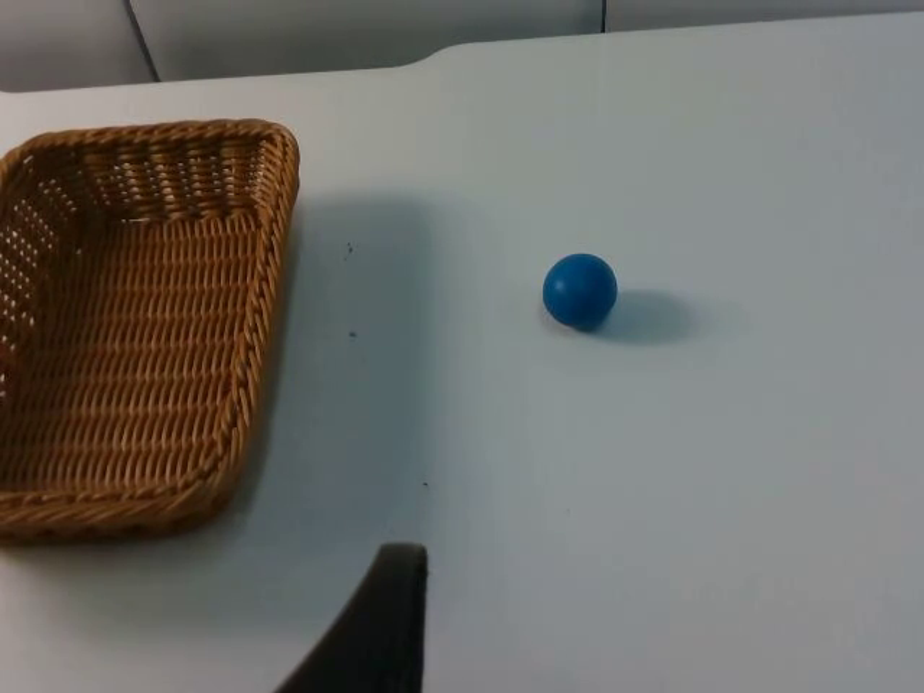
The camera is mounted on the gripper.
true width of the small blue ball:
4.2 centimetres
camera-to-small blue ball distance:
48.5 centimetres
